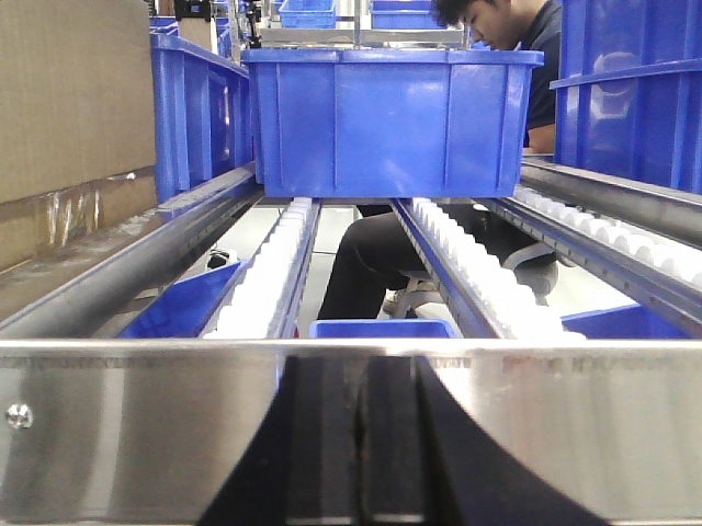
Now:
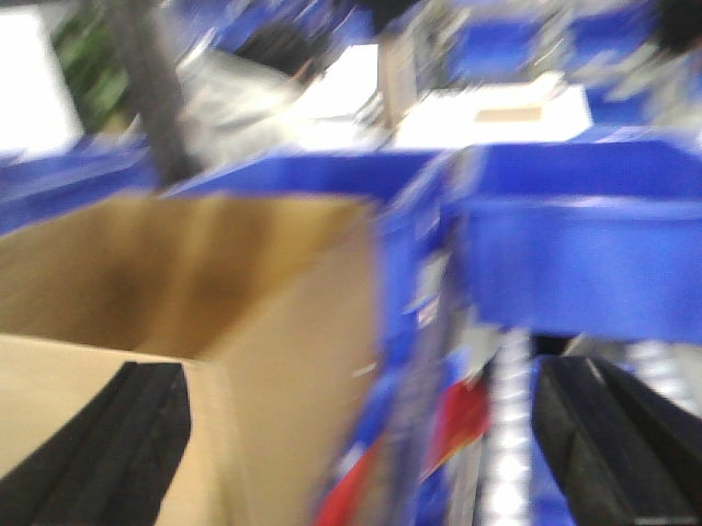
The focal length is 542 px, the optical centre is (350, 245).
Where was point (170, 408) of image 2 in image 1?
on the gripper
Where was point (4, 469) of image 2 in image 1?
out of view
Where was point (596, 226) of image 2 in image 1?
[365, 76]
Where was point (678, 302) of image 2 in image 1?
[439, 152]
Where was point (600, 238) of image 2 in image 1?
[370, 89]
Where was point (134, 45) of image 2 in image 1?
out of view
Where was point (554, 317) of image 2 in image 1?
[336, 178]
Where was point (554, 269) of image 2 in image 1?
[332, 125]
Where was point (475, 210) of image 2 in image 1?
[253, 64]
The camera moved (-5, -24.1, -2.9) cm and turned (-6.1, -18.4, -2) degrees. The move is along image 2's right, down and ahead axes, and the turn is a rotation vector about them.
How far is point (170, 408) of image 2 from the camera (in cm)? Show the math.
Same point in image 1: it moves with the camera, so can't triangulate
Depth by eye ≈ 10.8 cm
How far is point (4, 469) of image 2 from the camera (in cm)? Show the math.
Same point in image 1: out of view, so can't triangulate
Depth by eye ≈ 32.1 cm
